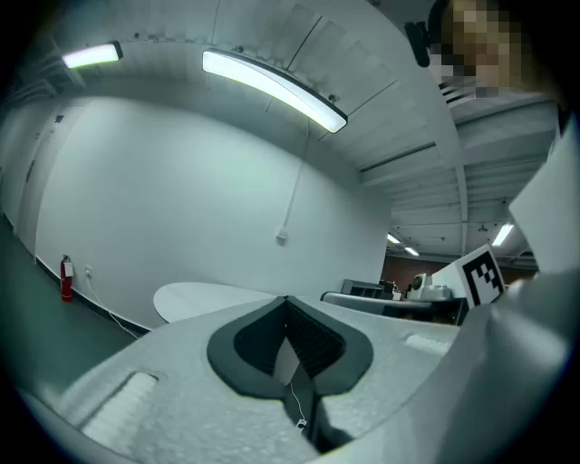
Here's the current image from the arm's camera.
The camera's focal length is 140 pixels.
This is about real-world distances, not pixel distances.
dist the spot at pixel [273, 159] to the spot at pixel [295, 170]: 0.8 feet
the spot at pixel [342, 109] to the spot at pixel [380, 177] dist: 3.2 feet
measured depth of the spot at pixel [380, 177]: 5.0 feet
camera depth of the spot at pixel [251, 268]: 3.8 feet
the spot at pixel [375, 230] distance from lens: 6.4 feet
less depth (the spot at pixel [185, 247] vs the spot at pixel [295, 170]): the spot at pixel [185, 247]
